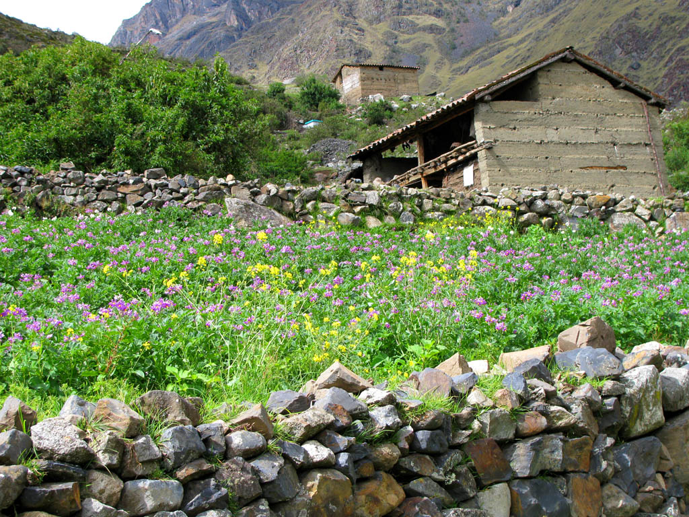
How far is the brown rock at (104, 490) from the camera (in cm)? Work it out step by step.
Edges: (83, 483), (120, 495)
Real span ≈ 14.9 cm
Apparent span = √((120 - 83)² + (495 - 483)²) = 39 px
Focal length ≈ 560 px
Depth = focal length × real span / apparent span = 560 × 14.9 / 39 = 213.9 cm
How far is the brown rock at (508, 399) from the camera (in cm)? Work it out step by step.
Edges: (494, 399), (519, 399)
Real span ≈ 15.0 cm
Apparent span = 519 - 494 = 25 px
Depth = focal length × real span / apparent span = 560 × 15.0 / 25 = 336.0 cm
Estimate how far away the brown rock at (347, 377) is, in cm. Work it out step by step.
Edges: (317, 378), (373, 386)
Real span ≈ 32.4 cm
Apparent span = √((373 - 317)² + (386 - 378)²) = 57 px
Depth = focal length × real span / apparent span = 560 × 32.4 / 57 = 318.3 cm
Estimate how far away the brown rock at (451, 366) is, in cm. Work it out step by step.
Edges: (436, 368), (460, 353)
Real span ≈ 18.8 cm
Apparent span = √((460 - 436)² + (368 - 353)²) = 28 px
Depth = focal length × real span / apparent span = 560 × 18.8 / 28 = 376.0 cm
